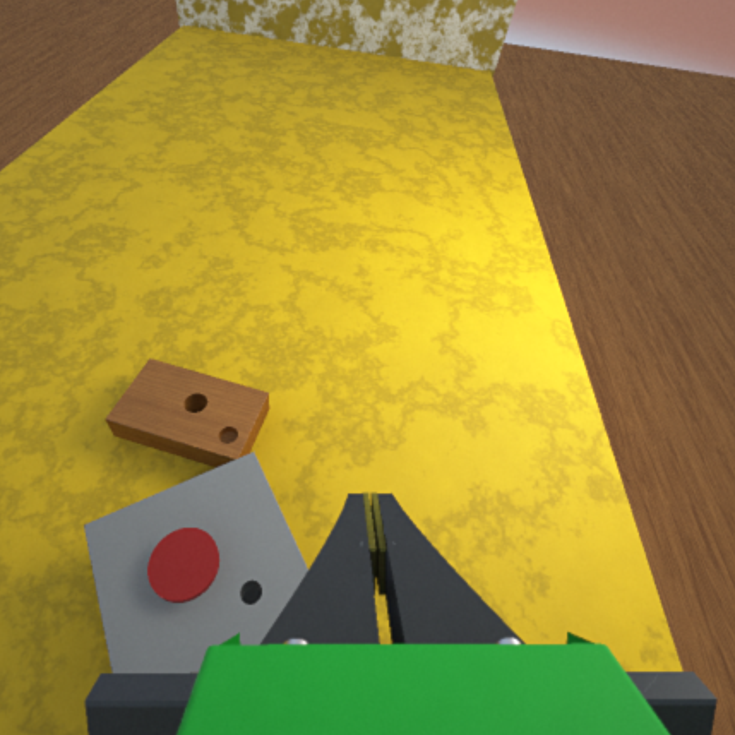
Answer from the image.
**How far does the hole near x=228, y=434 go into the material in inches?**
0.4 inches

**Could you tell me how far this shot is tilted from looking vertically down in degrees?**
39°

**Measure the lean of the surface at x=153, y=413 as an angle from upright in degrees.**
90°

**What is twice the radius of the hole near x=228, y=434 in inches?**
0.7 inches

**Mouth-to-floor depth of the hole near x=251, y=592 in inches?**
1.0 inches

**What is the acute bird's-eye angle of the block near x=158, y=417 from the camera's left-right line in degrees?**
13°

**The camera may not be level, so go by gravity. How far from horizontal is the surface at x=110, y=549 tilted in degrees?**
0°

